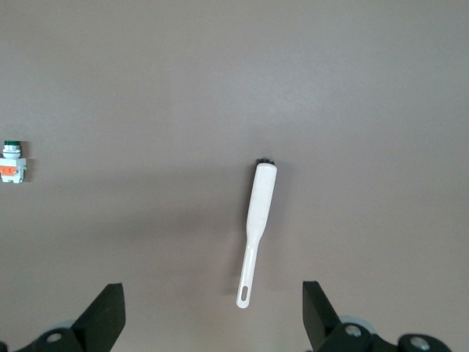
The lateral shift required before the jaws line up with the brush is 68 millimetres to the right.
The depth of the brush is 573 millimetres.
